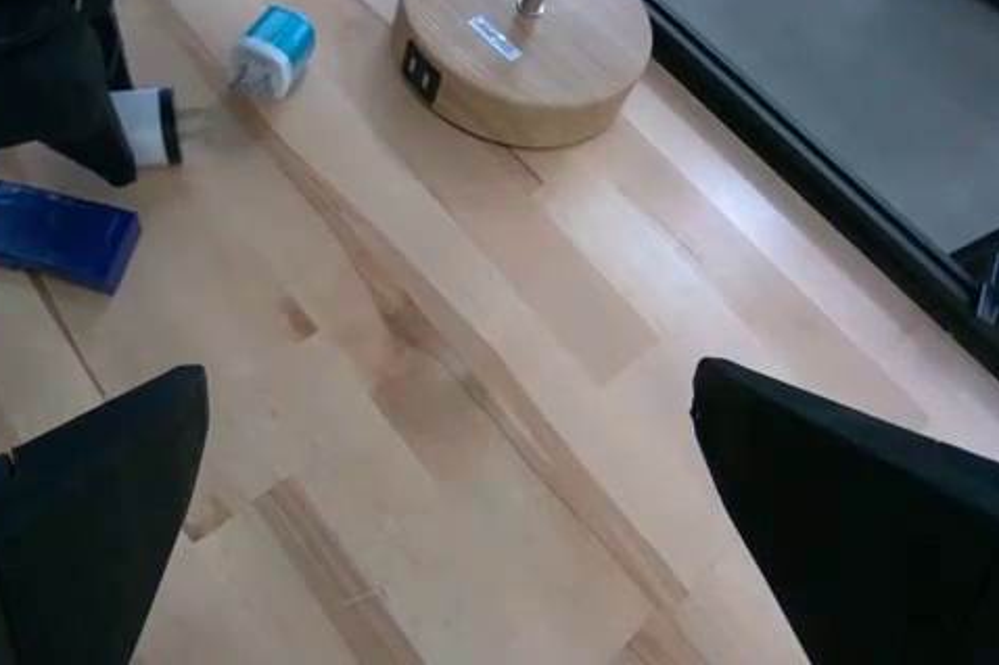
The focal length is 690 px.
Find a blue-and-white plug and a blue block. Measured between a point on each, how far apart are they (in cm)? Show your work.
Blue-and-white plug: at (276, 55), depth ~ 32.7 cm
Blue block: at (51, 233), depth ~ 27.9 cm
Offset across the image ~ 12.2 cm
Depth offset = 32.7 - 27.9 = 4.8 cm
Distance = sqrt(offset across the image**2 + depth offset**2) = sqrt(12.2**2 + 4.8**2) = 13.1 cm
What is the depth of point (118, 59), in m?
0.312
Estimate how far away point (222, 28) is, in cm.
36.7
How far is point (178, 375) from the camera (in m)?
0.100
